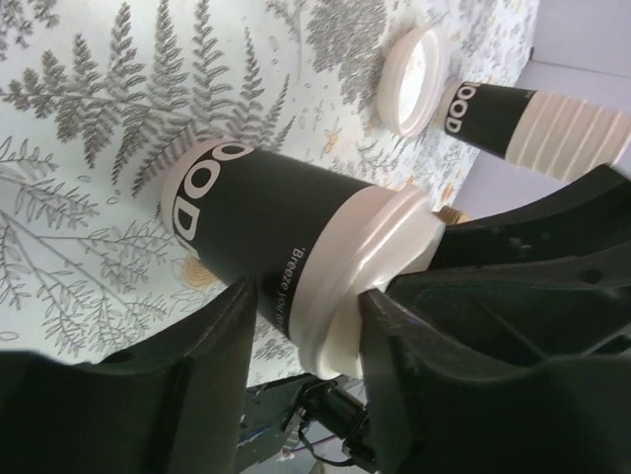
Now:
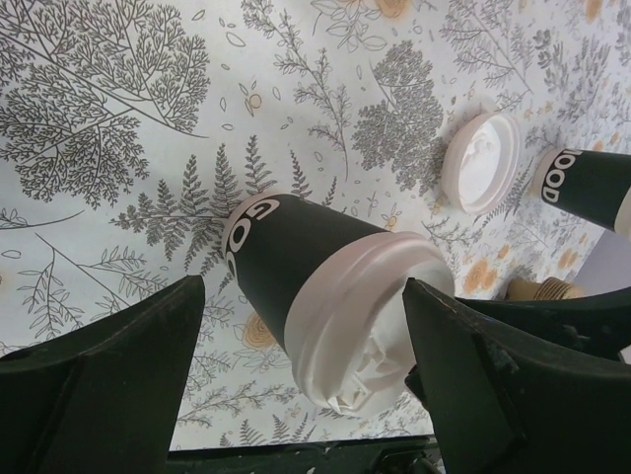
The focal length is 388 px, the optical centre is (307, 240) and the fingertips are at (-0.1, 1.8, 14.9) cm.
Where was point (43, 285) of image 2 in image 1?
out of view
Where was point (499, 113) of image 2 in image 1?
[430, 29]
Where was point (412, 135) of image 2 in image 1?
[360, 38]
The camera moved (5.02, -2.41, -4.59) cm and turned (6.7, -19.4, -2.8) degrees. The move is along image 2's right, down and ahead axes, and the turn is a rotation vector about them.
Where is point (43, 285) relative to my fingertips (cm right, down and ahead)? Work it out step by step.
In image 1: out of view, so can't triangulate
Depth by eye: about 18.8 cm
Right of the camera: about -13.0 cm
Down from the camera: about 2.2 cm
Offset = (right, down, depth) - fingertips = (-13.0, 2.2, 18.8) - (-0.1, 1.8, 14.9) = (-12.9, 0.4, 3.9) cm
Is that point where the fingertips would close? no
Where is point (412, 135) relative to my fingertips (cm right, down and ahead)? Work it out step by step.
In image 1: (360, 38)
Lens distortion: small
Without the rotation = (360, 38) rotated by (-6.7, 19.4, 2.8) degrees = (509, 80)
Parallax in x = 509 - 412 = 97 px
Pixels from centre = 509 - 307 = 202 px
Depth = (focal length * move right - pixels from centre * move ahead) / parallax = (388 * 5.02 - 202 * (-4.59)) / 97 = (1947.76 - (-927.18)) / 97 = 2874.94 / 97 = 29.6 cm
Right of the camera = (x - centre x) * depth / focal length = (412 - 307) * 29.6 / 388 = 8.0 cm
Down from the camera = (y - centre y) * depth / focal length = (135 - 240) * 29.6 / 388 = -8.0 cm
Offset = (right, down, depth) - fingertips = (8.0, -8.0, 29.6) - (-0.1, 1.8, 14.9) = (8.1, -9.8, 14.7) cm
Is that point where the fingertips would close? no
